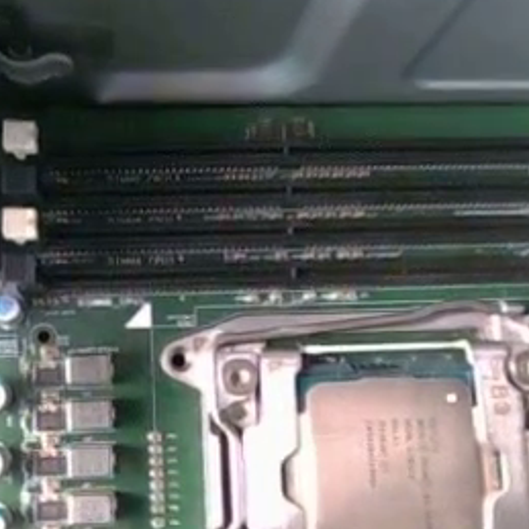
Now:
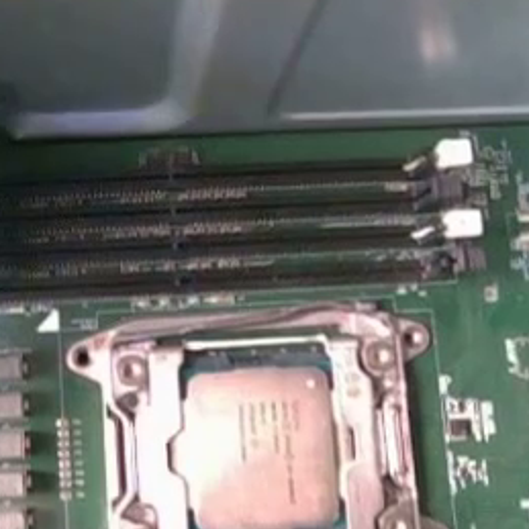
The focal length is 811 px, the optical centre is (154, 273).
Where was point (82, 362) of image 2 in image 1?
[179, 365]
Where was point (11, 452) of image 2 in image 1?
[96, 470]
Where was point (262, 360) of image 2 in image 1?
[392, 369]
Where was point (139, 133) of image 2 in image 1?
[249, 99]
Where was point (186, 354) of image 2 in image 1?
[304, 359]
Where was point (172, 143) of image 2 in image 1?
[285, 113]
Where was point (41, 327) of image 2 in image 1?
[131, 323]
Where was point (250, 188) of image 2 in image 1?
[374, 167]
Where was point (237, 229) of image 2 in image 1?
[360, 214]
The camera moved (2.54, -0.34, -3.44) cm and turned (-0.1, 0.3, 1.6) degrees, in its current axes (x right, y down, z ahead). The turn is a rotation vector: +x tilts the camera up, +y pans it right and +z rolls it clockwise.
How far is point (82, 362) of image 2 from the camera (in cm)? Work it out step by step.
In image 1: (179, 365)
Lens distortion: small
Without the rotation = (179, 365) rotated by (0.1, -0.3, -1.6) degrees = (177, 363)
Shift in x = 177 − 82 = 95 px
Pixels from centre = 177 − 154 = 23 px
Depth = (focal length × move right − pixels from centre × move ahead) / shift = (811 × 2.54 − 23 × (-3.44)) / 95 = (2059.94 − (-79.12)) / 95 = 2139.06 / 95 = 22.5 cm
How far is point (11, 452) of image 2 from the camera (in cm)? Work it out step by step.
In image 1: (96, 470)
Lens distortion: small
Without the rotation = (96, 470) rotated by (0.1, -0.3, -1.6) degrees = (97, 470)
Shift in x = 97 − 11 = 86 px
Pixels from centre = 97 − 154 = -57 px
Depth = (focal length × move right − pixels from centre × move ahead) / shift = (811 × 2.54 − (-57) × (-3.44)) / 86 = (2059.94 − 196.08) / 86 = 1863.86 / 86 = 21.7 cm
